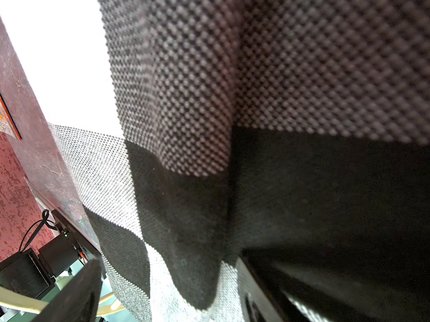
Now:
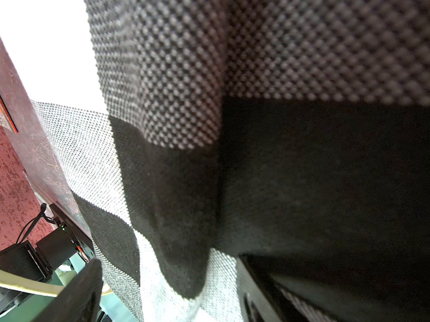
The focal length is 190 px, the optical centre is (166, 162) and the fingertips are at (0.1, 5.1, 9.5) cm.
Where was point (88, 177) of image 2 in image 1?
[101, 194]
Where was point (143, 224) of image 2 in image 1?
[155, 238]
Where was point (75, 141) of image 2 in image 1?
[89, 160]
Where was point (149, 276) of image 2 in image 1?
[160, 288]
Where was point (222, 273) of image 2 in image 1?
[231, 284]
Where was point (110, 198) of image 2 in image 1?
[122, 213]
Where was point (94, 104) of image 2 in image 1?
[111, 129]
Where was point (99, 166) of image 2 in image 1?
[113, 183]
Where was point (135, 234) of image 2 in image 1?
[146, 247]
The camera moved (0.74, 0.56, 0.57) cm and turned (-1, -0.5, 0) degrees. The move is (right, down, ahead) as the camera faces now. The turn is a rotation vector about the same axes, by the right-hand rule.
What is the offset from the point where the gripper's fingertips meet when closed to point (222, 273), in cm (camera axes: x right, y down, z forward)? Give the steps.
Same point in image 1: (231, 284)
Lens distortion: small
With the camera's turn undone = (231, 284) rotated by (1, 0.5, 0) degrees = (232, 280)
Disparity in x = 232 - 222 = 10 px
Pixels from centre = 232 - 166 = 66 px
Depth = (focal length * move right - pixels from centre * move ahead) / disparity = (190 * 0.74 - 66 * 0.57) / 10 = (140.6 - 37.62) / 10 = 102.98 / 10 = 10.3 cm
Right of the camera: about 3.1 cm
Down from the camera: about 5.6 cm
Offset = (right, down, depth) - fingertips = (3.1, 5.6, 10.3) - (0.1, 5.1, 9.5) = (3.0, 0.5, 0.8) cm
If I closed now, would that point be between the fingertips? maybe
